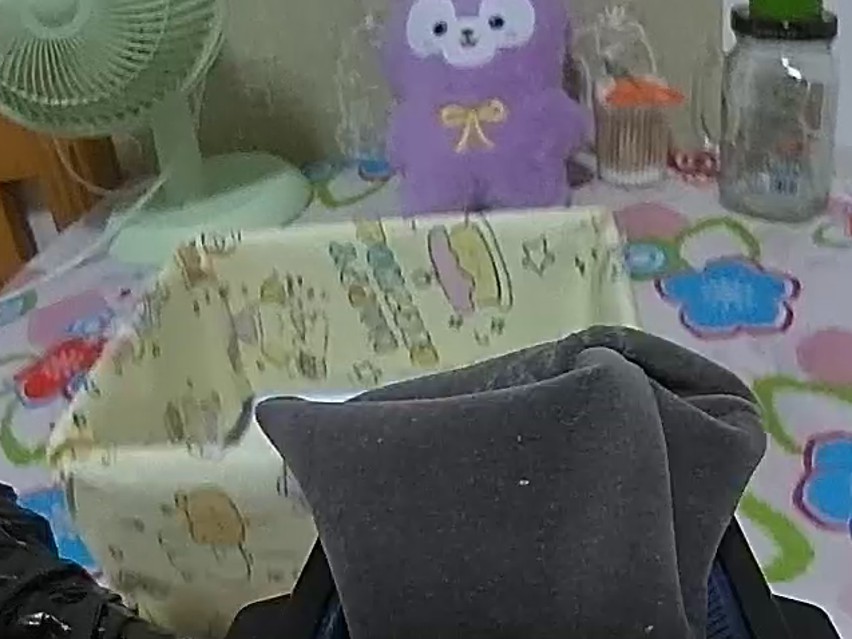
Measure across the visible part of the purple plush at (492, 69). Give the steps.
True span: about 12.6 cm
Edge pixels: (386, 77), (562, 64)
Span in pixels = sqrt((562 - 386)^2 + (77 - 64)^2) = 176 px
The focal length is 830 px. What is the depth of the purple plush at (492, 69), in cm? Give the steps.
Depth = focal length * true span / span in pixels = 830 * 12.6 / 176 = 59.4 cm
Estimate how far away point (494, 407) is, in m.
0.098
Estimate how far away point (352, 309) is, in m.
0.368
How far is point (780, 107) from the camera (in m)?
0.506
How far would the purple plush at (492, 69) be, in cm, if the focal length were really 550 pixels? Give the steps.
Depth = focal length * true span / span in pixels = 550 * 12.6 / 176 = 39.4 cm
